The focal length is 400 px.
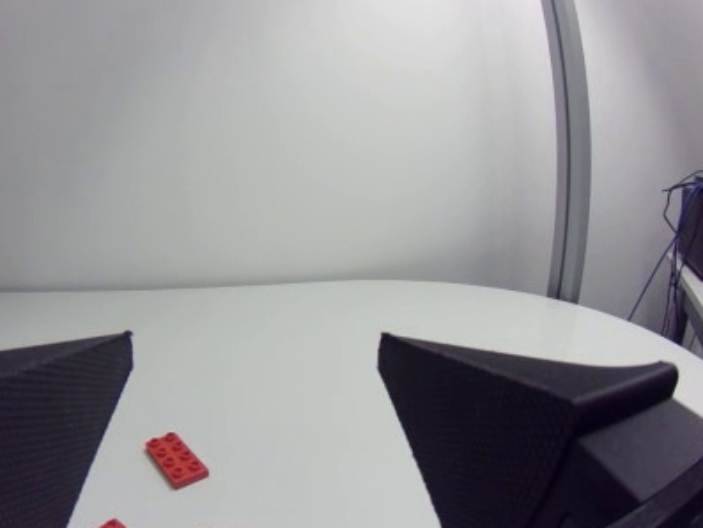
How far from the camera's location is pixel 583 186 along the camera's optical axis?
2.024ft

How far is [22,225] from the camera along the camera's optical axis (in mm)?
650

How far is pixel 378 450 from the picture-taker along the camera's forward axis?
332mm

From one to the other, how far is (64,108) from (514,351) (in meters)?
0.896

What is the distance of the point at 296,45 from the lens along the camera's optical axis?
690 mm

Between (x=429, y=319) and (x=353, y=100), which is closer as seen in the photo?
(x=429, y=319)

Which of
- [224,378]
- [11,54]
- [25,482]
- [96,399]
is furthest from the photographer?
[11,54]

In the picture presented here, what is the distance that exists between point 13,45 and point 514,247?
1230 mm

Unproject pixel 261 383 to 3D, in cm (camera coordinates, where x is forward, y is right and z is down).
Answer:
(43.4, -9.8, 13.6)

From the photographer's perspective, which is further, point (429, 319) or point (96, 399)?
point (429, 319)

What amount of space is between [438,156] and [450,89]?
14.8cm

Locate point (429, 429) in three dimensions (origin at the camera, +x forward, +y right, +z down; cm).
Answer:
(9.4, 2.1, 4.1)

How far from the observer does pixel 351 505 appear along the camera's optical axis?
268 millimetres

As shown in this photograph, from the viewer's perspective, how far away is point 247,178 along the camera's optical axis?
741mm

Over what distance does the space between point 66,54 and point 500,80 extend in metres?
0.933

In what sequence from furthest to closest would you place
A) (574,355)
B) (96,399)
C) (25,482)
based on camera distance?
(574,355), (96,399), (25,482)

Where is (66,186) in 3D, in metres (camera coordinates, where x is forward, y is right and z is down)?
(0.657, -0.569, -0.154)

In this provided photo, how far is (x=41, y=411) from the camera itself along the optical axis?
0.185 ft

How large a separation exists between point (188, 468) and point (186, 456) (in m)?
0.013

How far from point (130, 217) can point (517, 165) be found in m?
0.852

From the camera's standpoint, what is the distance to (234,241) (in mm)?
770

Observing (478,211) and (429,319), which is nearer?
(429,319)

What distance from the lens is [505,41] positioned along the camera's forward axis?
2.558ft
